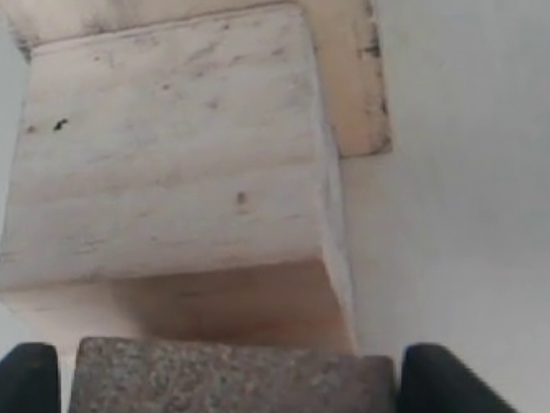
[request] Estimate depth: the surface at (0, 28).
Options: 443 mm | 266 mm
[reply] 266 mm
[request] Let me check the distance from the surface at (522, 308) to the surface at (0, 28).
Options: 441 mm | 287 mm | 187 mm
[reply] 187 mm
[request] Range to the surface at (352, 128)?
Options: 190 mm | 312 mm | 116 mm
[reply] 190 mm
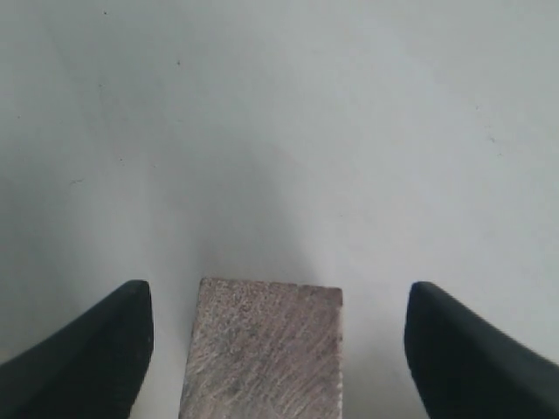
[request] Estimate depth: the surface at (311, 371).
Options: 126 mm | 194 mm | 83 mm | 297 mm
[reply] 126 mm
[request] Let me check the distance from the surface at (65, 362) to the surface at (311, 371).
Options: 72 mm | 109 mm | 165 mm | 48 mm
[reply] 72 mm
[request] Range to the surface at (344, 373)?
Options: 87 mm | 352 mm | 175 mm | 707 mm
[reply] 175 mm
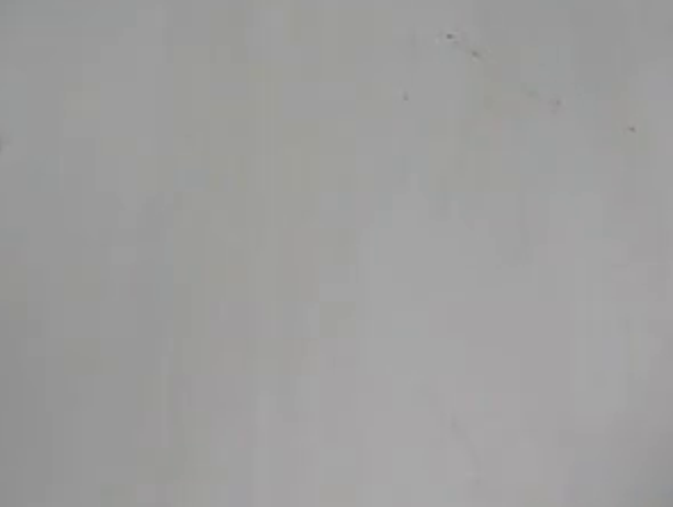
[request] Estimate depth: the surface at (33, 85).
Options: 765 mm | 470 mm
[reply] 470 mm
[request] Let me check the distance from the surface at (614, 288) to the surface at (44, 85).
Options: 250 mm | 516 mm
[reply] 250 mm
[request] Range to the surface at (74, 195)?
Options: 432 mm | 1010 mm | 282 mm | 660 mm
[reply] 432 mm
